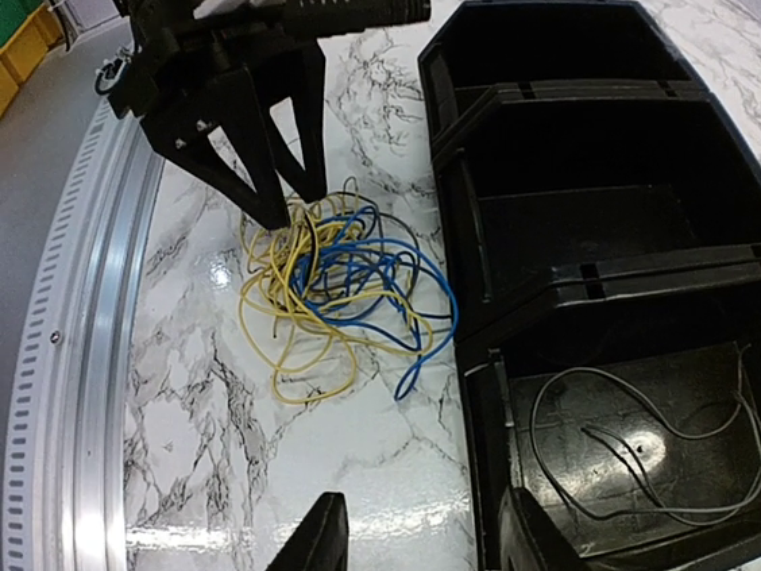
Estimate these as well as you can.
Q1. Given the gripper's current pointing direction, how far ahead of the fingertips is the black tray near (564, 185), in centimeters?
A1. About 22.7 cm along the axis.

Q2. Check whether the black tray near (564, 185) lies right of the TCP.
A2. yep

